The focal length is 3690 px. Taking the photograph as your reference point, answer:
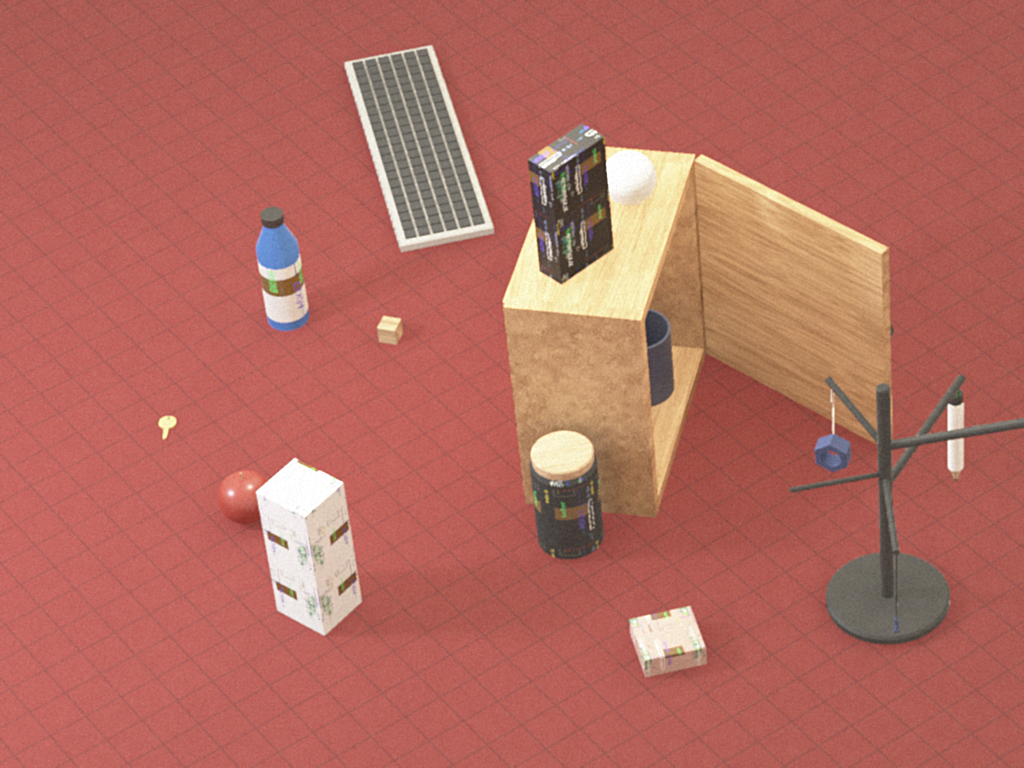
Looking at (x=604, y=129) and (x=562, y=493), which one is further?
(x=604, y=129)

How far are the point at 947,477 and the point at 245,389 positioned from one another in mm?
929

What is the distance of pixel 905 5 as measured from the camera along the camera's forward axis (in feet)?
17.508

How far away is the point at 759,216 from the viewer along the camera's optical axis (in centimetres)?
455.9

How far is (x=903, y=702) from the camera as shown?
4.321 meters

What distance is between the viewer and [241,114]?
17.306 ft

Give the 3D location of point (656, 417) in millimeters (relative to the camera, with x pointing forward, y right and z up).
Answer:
(4698, 184, -43)

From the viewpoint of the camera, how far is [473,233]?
501.7 centimetres

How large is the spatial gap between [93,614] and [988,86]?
1.517 meters

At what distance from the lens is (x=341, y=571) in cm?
445.7

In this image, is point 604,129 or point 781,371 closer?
point 781,371

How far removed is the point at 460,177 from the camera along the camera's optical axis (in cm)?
509.8

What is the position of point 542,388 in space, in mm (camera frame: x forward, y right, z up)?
(4485, 37, -5)

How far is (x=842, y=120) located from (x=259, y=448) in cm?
99.3

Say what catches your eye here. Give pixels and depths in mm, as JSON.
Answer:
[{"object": "jar", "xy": [566, 495], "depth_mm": 4464}, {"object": "ball", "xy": [630, 178], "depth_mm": 4486}]

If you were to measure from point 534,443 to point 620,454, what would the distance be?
10.9cm

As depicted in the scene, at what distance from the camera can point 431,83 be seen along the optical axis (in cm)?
526.4
